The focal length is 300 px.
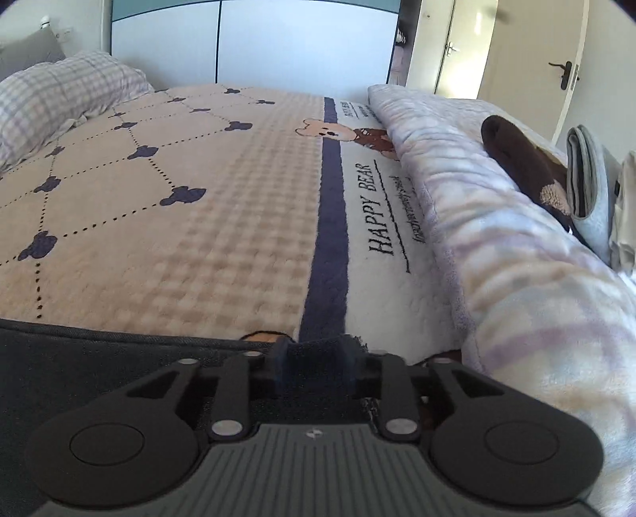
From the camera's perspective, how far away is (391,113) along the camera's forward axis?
0.526 meters

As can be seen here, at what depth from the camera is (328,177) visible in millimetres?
413

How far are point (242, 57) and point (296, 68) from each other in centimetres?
28.7

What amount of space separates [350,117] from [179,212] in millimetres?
545

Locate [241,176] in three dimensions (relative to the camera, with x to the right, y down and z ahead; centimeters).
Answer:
(-10.1, -13.2, 39.5)

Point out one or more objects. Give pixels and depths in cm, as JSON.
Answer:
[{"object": "bear-print bedspread", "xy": [179, 223], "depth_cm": 30.5}, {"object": "rolled pastel quilt", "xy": [496, 238], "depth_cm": 18.0}]

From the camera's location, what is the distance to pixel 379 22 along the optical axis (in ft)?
3.372

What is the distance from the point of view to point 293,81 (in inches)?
49.47

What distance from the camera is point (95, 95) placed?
0.644 meters

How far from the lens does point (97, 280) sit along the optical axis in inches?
8.96

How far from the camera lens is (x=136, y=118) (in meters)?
0.619

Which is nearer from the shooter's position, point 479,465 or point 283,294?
point 479,465

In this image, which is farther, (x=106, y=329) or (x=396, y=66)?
(x=396, y=66)

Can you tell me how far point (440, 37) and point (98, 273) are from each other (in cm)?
345.6

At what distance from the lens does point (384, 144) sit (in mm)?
561

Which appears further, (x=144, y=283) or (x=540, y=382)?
(x=144, y=283)

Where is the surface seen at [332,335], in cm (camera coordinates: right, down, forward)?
(1.4, 4.8, 21.4)

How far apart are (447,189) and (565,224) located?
14.8 centimetres
